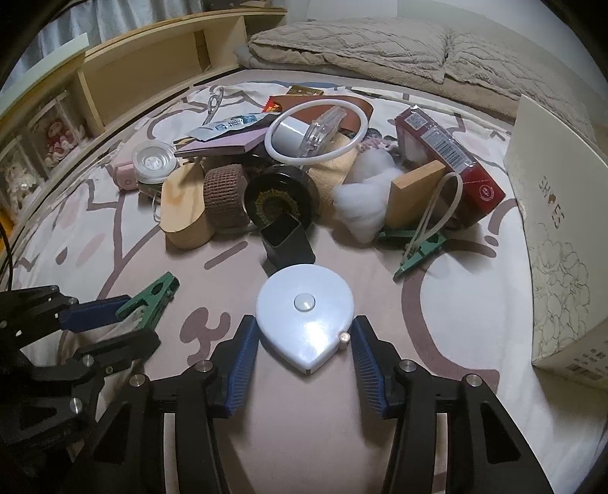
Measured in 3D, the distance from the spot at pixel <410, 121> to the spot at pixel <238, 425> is 20.2 cm.
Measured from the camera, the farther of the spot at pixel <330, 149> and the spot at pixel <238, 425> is the spot at pixel <330, 149>.
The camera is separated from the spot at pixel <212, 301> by 13.3 cm.
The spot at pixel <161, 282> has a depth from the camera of 13.4 cm.
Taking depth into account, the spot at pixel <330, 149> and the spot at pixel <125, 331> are 18.4 cm apart.
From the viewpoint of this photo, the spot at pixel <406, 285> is 13.2 cm away.
